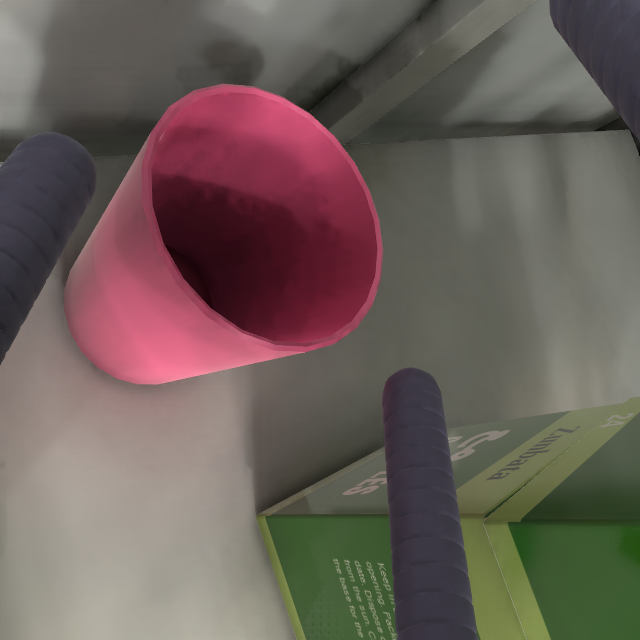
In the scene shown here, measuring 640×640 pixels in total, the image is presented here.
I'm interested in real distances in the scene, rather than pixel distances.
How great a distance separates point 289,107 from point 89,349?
0.368 feet

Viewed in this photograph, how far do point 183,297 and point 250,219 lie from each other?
0.288 ft

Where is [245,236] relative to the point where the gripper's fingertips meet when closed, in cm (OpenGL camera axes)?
(-3.5, 0.6, -9.8)

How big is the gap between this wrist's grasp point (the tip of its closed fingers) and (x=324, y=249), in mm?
72

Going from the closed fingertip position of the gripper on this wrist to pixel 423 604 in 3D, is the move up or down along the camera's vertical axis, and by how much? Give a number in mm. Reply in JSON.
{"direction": "down", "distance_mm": 85}

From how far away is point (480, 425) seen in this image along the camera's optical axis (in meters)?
0.27

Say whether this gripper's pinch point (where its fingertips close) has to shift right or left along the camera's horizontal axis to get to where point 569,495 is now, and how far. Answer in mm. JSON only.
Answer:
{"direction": "right", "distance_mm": 58}

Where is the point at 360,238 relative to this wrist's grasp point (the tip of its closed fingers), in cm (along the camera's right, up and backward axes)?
(0.7, 0.0, -5.9)

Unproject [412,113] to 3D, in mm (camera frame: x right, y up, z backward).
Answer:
(59, 132, -385)

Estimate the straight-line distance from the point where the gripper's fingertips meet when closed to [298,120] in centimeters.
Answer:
6.2

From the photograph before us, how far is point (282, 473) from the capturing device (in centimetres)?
26.6

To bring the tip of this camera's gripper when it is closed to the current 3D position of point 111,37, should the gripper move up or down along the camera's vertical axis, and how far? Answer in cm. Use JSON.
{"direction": "up", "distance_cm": 6.9}

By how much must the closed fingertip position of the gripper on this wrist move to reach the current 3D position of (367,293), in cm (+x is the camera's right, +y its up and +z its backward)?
(0.9, -1.8, -4.6)

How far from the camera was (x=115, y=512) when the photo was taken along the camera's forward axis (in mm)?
220

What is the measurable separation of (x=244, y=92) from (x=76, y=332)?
108 millimetres

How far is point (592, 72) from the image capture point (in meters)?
0.09

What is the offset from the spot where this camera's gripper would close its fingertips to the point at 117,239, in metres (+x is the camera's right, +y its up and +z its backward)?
(-0.061, -0.005, -0.026)

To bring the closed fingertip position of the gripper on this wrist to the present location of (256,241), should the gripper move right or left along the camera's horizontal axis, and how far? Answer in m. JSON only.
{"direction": "left", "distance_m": 0.031}

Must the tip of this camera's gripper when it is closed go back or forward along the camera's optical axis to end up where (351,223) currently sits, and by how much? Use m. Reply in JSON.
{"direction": "forward", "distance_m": 0.062}

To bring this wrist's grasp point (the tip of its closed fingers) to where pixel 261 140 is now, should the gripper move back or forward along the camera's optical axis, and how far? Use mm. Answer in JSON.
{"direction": "forward", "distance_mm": 59}
